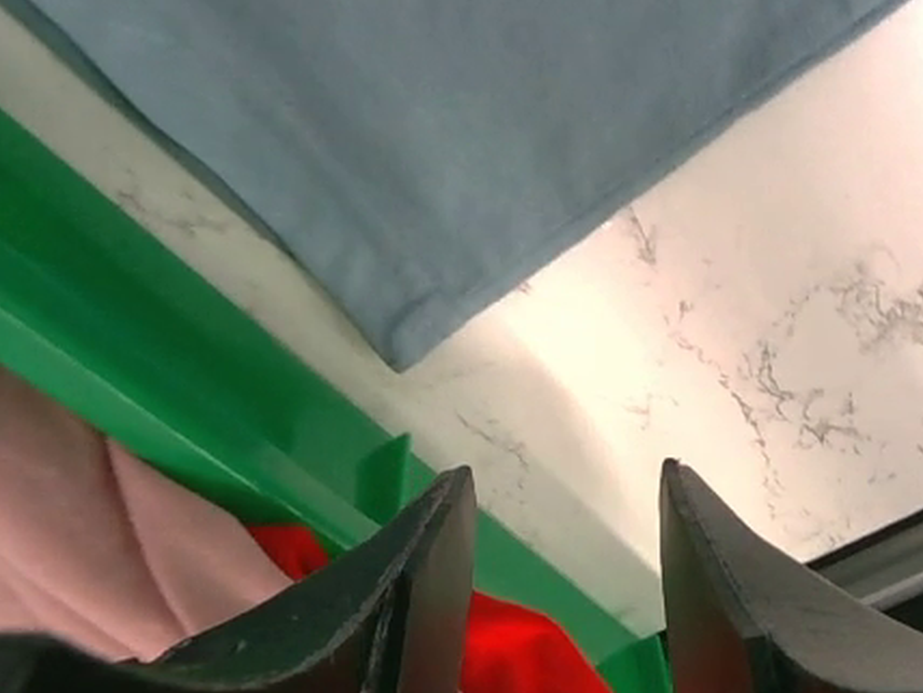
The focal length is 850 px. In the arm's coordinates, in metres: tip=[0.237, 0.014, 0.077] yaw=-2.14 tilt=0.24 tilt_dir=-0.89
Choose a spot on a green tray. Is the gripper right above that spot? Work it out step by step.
Green tray: at (89, 331)
Where the gripper would land: (544, 274)
Offset right in the picture ≈ -0.076 m
Offset up in the picture ≈ 0.030 m (as if seen from straight overhead; perspective puts the point's pixel below the landing spot)
Picture right, in the arm's axes = (cos(yaw), sin(yaw)) = (cos(-2.14), sin(-2.14)) = (-0.539, -0.842)
Picture up, in the arm's axes = (-sin(yaw), cos(yaw)) = (0.842, -0.539)
Move = offset right × picture right + offset up × picture up = -0.076 × (-0.539, -0.842) + 0.030 × (0.842, -0.539) = (0.066, 0.048) m
Target = tip + move = (0.237, 0.014) + (0.066, 0.048) = (0.303, 0.062) m
Length of the move = √(0.066² + 0.048²) = 0.082 m
Lined up (within 0.02 m)? 0.082 ≥ 0.02, so no
